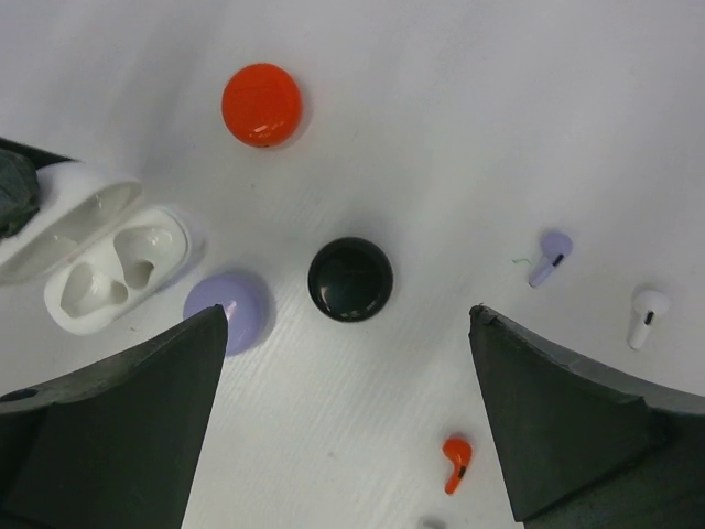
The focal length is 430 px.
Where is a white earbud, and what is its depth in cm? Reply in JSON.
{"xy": [652, 303], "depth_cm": 23.2}
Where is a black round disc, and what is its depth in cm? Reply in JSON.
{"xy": [350, 278], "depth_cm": 23.8}
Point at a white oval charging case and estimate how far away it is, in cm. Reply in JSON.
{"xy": [106, 256], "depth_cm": 10.9}
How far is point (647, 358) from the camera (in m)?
0.233
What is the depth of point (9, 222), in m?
0.097
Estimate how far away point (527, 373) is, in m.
0.102
